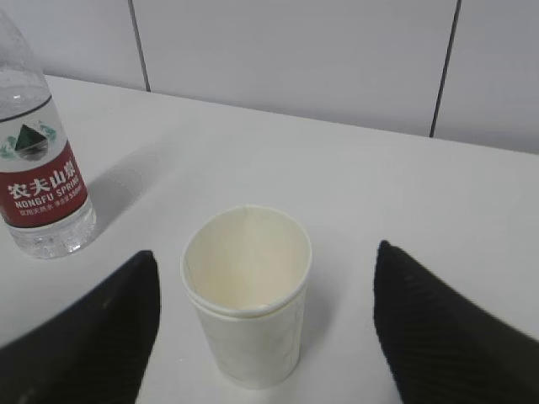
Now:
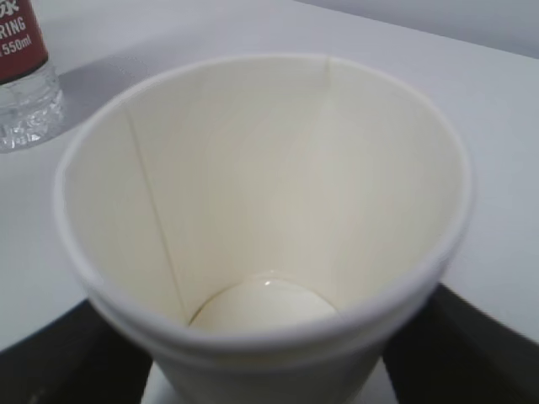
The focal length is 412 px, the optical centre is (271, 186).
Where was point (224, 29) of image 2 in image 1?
[183, 136]
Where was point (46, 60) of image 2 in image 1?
[87, 194]
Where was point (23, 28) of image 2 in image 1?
[77, 180]
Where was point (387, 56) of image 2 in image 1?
[297, 146]
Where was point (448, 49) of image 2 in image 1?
[334, 135]
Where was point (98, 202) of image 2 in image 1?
[192, 277]
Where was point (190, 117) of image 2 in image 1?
[212, 236]
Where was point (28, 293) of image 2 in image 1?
hidden
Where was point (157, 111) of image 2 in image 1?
[201, 238]
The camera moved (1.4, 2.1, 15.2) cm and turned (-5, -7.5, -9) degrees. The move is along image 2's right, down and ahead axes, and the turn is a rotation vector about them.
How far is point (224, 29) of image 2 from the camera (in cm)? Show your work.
In image 1: (183, 136)
Lens distortion: small
With the camera's turn undone = (183, 136) rotated by (5, 7.5, 9) degrees = (249, 91)
Disparity in y = 91 - 29 = 62 px
Pixels from centre = 91 - 186 = -95 px
Depth = (focal length * move down - pixels from centre * move ahead) / disparity = (412 * 2.1 - (-95) * 15.2) / 62 = (865.2 - (-1444)) / 62 = 2309.2 / 62 = 37.2 cm
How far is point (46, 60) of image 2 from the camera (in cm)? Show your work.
In image 1: (87, 194)
Lens distortion: small
With the camera's turn undone = (87, 194) rotated by (5, 7.5, 9) degrees = (151, 135)
Disparity in x = 151 - 46 = 105 px
Pixels from centre = 151 - 271 = -120 px
Depth = (focal length * move right - pixels from centre * move ahead) / disparity = (412 * 1.4 - (-120) * 15.2) / 105 = (576.8 - (-1824)) / 105 = 2400.8 / 105 = 22.9 cm
